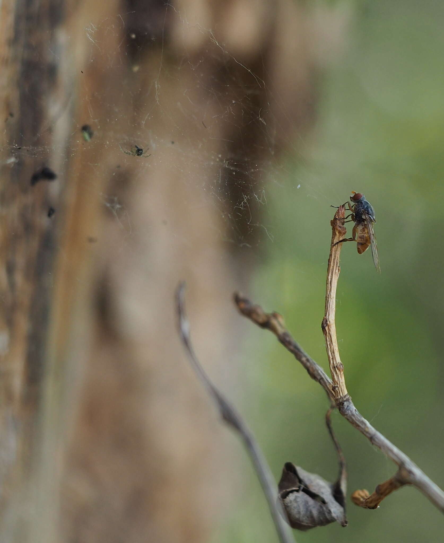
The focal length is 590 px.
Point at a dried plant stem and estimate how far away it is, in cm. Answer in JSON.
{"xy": [331, 306], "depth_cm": 5.4}
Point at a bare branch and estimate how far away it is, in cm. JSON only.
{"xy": [283, 338], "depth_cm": 5.7}
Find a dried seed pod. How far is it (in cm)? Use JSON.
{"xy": [310, 499], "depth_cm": 5.6}
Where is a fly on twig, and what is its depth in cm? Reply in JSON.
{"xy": [363, 226], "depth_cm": 6.8}
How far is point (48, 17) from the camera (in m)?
0.076
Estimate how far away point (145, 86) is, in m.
0.077
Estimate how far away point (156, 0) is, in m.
0.078
